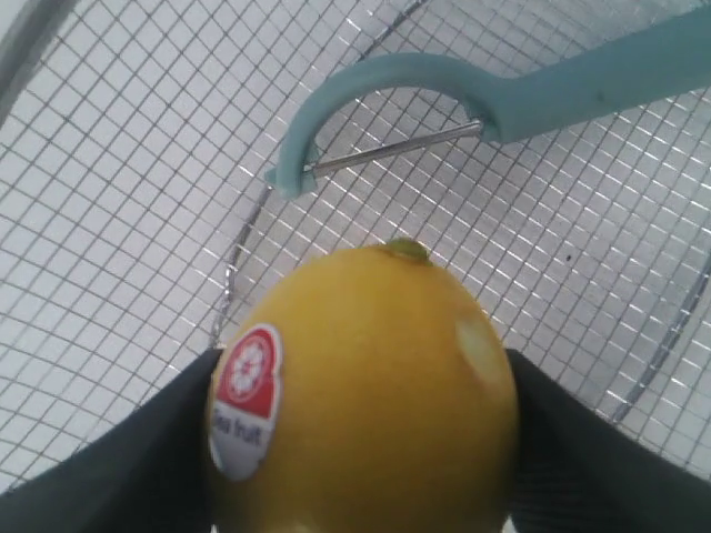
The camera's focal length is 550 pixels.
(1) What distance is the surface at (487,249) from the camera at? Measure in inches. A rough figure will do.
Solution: About 7 inches.
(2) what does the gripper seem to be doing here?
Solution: it seems to be picking up or putting down a yellow-orange fruit.
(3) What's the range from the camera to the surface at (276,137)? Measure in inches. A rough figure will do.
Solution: About 7 inches.
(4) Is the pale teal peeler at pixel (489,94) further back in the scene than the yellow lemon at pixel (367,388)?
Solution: Yep.
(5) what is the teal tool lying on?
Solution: a wire mesh surface
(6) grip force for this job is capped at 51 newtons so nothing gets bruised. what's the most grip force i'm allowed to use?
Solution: you can use up to 51 newtons of grip force.
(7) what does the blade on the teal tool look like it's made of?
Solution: shiny metal
